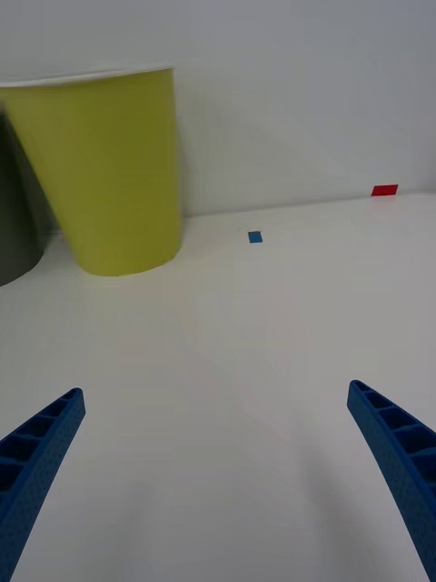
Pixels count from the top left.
Q1. Need depth of the light green bin at column 104, row 168 from the camera. Answer in a sentence.
A1. Relative to the camera, the light green bin at column 104, row 168 sits at a depth of 38.4 cm.

